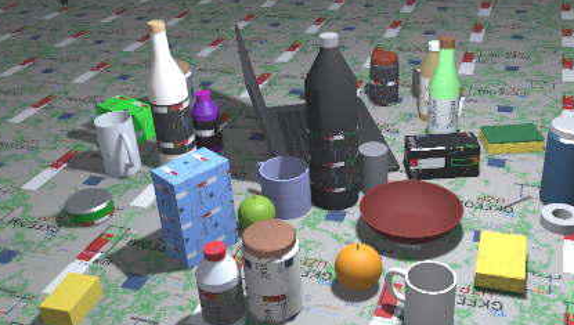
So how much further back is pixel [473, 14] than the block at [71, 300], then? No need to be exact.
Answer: 1.15 metres
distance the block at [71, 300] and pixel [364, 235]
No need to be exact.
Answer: 0.47 metres
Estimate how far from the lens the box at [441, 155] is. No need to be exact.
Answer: 1.20 metres
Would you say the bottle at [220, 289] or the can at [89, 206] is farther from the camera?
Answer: the can
